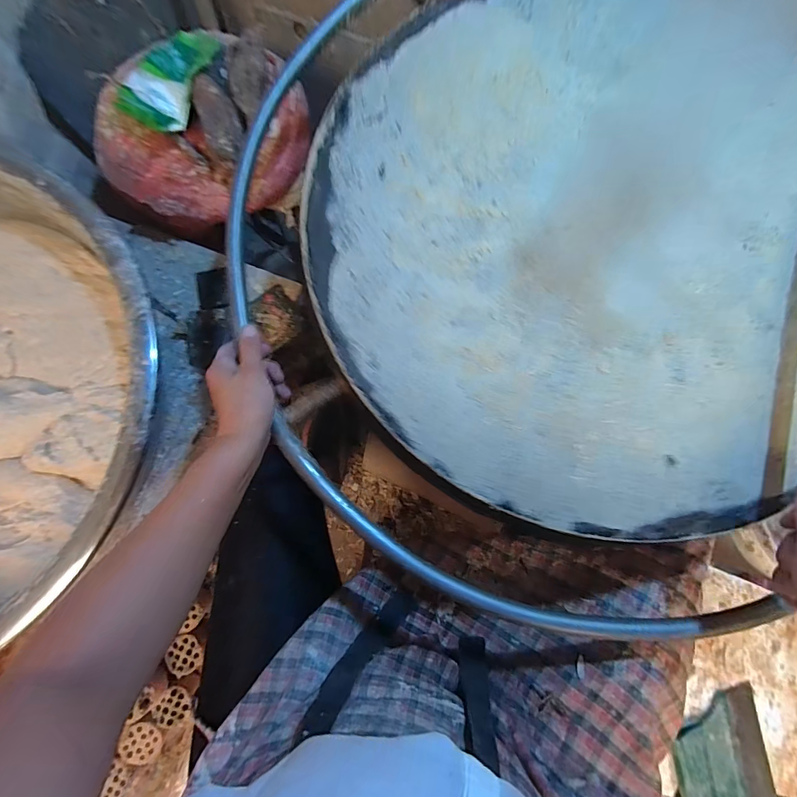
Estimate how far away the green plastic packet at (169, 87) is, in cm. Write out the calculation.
Opposite edges: (201, 29), (156, 130)
True span ~ 15.4 cm
Span in pixels = sqrt((201 - 156)**2 + (130 - 29)**2) = 111 px
Focal length ~ 390 px
Depth = focal length * true span / span in pixels = 390 * 15.4 / 111 = 54.1 cm
